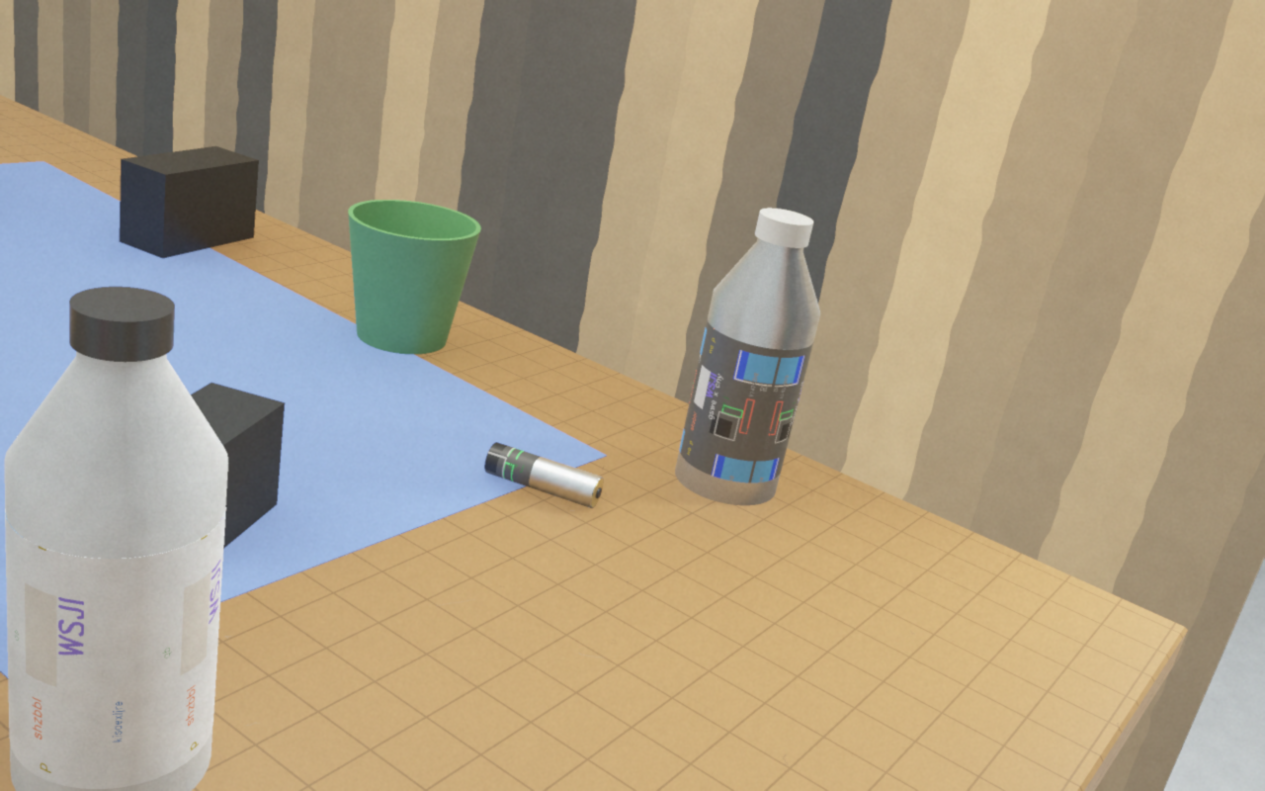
measured depth of the surface at 710,485 (inches): 28.2
the battery located at 544,475 depth (inches): 26.7
the surface at 536,404 vs the surface at 520,465 nearer: surface at 520,465
sensor-to-block located at 187,200 distance (inches): 36.2
farther object (the bottle located at 114,563 | the surface at 1090,155): surface at 1090,155
the block located at 187,200 / the battery located at 544,475 distance (inches): 16.4
the surface at 434,198 observed depth (inches): 50.5
